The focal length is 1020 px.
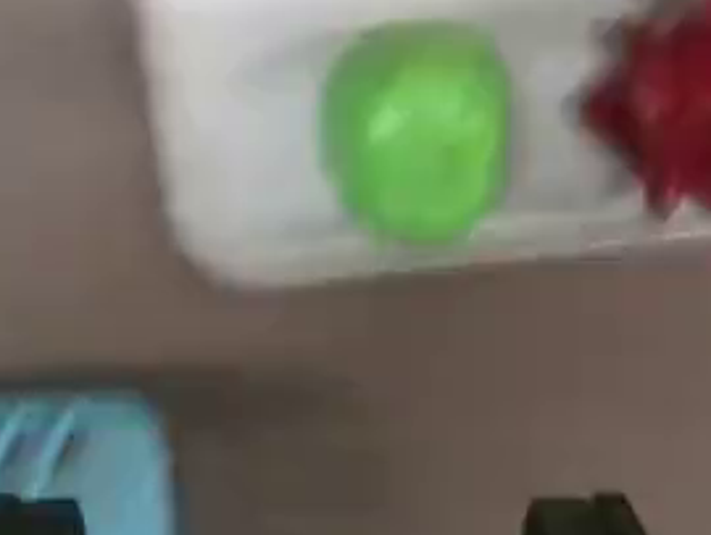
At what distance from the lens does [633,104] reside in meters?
0.326

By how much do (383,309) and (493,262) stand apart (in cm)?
4.7

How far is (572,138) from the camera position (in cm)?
38.3

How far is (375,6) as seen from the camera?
0.365 meters

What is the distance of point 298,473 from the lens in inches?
16.75

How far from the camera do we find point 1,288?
396mm

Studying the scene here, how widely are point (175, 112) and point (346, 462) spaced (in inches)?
6.26

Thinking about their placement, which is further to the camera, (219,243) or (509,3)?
(219,243)

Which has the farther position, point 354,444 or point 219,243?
point 354,444

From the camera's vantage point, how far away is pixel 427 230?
0.330 m

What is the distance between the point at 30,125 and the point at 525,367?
0.701 ft

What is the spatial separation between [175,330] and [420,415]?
104 mm

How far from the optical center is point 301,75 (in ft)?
1.220

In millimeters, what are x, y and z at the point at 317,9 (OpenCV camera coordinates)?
(-14, -94, 364)

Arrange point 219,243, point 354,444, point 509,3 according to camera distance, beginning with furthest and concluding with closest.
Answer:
1. point 354,444
2. point 219,243
3. point 509,3

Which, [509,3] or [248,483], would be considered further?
[248,483]

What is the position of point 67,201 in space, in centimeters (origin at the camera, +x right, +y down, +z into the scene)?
(-10.9, -2.5, 38.5)

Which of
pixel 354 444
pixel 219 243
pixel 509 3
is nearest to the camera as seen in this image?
pixel 509 3

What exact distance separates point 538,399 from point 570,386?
0.014 m

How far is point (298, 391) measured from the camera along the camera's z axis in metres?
0.414

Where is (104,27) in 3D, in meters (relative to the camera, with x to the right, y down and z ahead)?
(-0.091, -0.087, 0.365)

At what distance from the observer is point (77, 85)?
371mm

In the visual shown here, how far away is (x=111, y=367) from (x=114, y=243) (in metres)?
0.051
